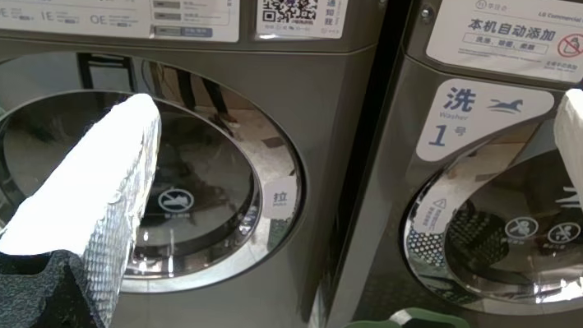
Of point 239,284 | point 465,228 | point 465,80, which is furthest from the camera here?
point 239,284

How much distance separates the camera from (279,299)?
3.705 feet

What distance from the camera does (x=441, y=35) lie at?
2.021 ft

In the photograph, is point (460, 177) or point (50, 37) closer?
point (50, 37)

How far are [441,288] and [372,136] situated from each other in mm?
381

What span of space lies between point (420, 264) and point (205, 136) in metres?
0.465

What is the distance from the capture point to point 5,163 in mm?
795

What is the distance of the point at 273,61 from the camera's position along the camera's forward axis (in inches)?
26.03

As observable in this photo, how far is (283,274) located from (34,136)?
1.688ft

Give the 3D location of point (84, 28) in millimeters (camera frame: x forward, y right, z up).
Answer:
(605, -233, 154)

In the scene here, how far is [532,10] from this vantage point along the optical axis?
22.51 inches

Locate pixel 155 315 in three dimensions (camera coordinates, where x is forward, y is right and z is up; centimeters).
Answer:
(113.0, -27.8, -30.6)

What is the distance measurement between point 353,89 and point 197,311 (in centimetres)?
63.7

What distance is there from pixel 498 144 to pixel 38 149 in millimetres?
650

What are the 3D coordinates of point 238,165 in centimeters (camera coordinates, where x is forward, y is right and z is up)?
(82.2, -8.1, -0.1)

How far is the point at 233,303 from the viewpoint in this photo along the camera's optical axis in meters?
1.119

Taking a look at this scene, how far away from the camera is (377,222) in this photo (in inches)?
35.97

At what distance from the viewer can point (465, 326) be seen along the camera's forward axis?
1039 millimetres

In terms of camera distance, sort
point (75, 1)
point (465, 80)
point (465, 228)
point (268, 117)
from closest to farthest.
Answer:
point (75, 1), point (465, 80), point (268, 117), point (465, 228)

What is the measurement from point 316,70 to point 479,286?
0.593m

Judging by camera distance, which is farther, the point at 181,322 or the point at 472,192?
the point at 181,322

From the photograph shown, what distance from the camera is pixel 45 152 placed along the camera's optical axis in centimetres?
78.5

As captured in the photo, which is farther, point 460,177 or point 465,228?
point 465,228
